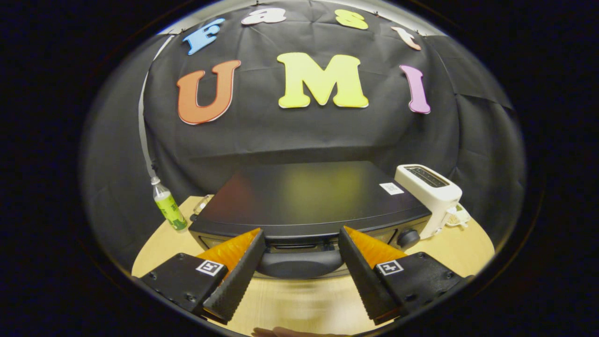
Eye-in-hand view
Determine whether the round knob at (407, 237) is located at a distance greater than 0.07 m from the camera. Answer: yes
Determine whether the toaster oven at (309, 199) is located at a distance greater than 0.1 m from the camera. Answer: yes
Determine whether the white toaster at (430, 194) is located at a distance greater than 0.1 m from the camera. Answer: yes
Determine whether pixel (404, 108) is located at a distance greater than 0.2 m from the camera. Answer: yes
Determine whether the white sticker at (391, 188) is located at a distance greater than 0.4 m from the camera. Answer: no
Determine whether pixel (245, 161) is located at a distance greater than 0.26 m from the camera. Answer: yes
